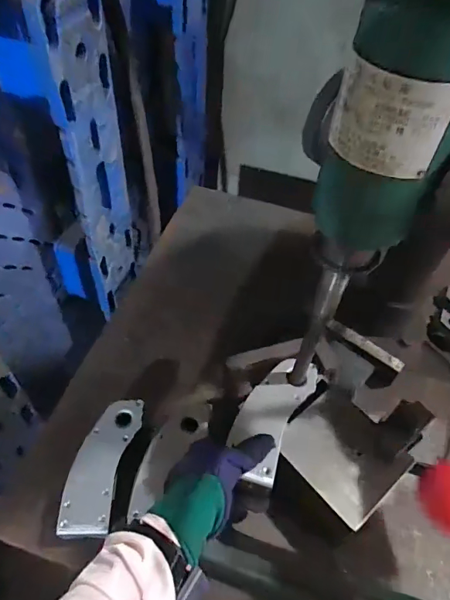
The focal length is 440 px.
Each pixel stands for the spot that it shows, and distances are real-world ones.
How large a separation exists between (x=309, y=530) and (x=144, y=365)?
0.363 m

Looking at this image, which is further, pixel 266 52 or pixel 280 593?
pixel 266 52

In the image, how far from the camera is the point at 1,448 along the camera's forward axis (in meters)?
0.828

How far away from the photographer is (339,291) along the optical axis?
0.422 metres

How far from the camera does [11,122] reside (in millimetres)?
765

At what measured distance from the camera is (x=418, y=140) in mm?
267

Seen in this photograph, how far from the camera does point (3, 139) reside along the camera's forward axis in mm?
764

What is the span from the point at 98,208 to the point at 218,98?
66.6cm

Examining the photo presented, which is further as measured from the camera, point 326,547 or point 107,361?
point 107,361

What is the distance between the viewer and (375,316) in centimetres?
67.7

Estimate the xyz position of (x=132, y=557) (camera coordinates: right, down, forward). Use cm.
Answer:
(-7.7, 21.4, 36.8)

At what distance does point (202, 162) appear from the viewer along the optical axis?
1.319 metres

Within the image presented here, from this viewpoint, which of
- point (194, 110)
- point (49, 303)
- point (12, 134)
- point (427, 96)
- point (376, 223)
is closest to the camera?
point (427, 96)

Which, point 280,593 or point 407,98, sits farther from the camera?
point 280,593

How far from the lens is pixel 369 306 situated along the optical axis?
0.679 metres

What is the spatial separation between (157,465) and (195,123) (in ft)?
3.050

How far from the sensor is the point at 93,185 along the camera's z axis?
836 mm

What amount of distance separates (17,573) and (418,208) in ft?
4.121

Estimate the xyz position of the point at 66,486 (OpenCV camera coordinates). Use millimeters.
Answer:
(-202, 237, 562)

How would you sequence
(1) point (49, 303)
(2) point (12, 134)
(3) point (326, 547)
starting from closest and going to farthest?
(3) point (326, 547) → (2) point (12, 134) → (1) point (49, 303)

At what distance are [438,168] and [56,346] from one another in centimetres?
103.3

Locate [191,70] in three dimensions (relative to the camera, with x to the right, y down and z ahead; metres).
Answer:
(-0.081, -0.553, 1.066)

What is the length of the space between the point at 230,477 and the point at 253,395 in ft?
0.378
